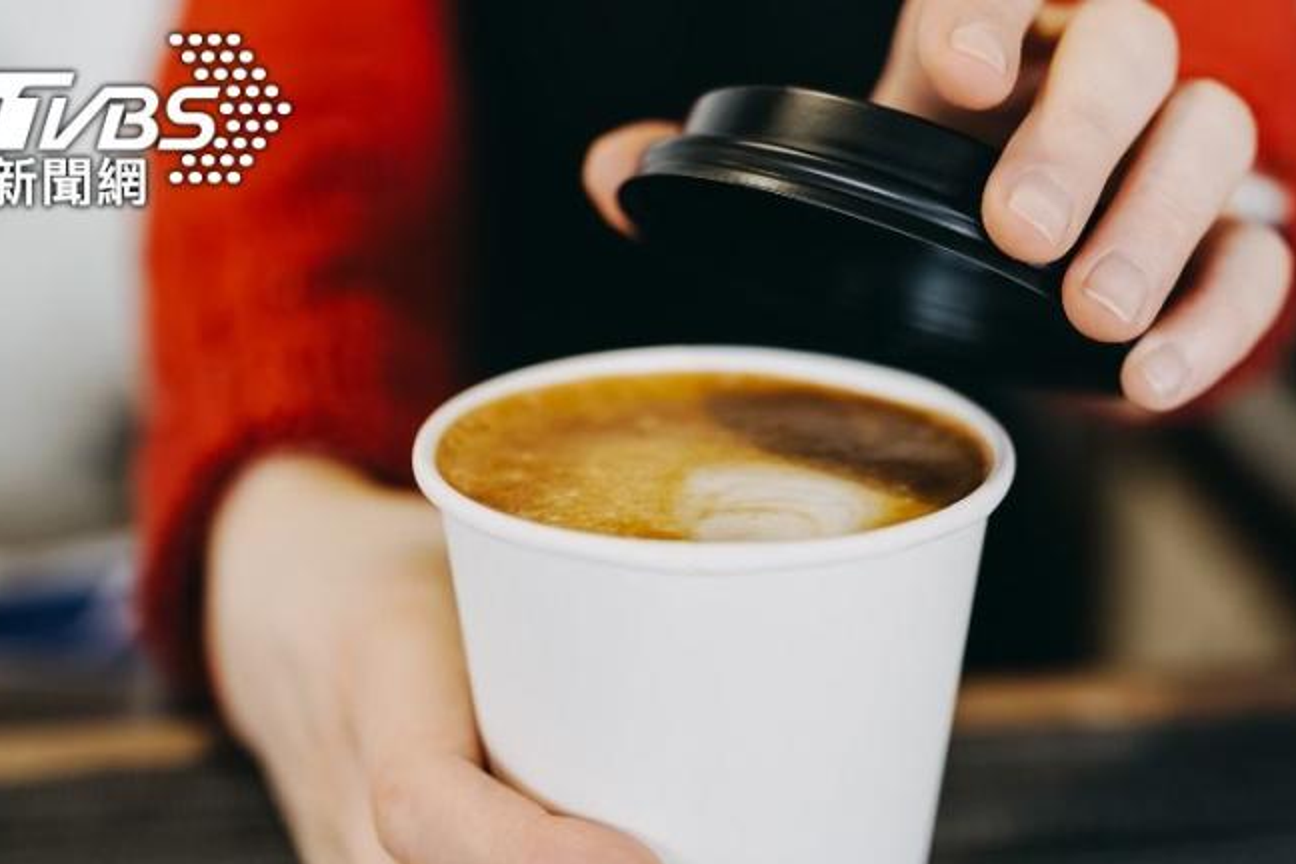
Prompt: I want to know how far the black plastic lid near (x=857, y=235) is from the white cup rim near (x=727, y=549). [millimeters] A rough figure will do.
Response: 70 millimetres

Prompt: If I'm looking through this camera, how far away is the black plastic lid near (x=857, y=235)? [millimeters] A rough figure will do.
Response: 364 millimetres

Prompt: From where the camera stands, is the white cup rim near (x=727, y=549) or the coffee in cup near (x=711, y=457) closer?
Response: The white cup rim

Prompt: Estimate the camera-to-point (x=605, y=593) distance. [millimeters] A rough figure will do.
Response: 322 millimetres

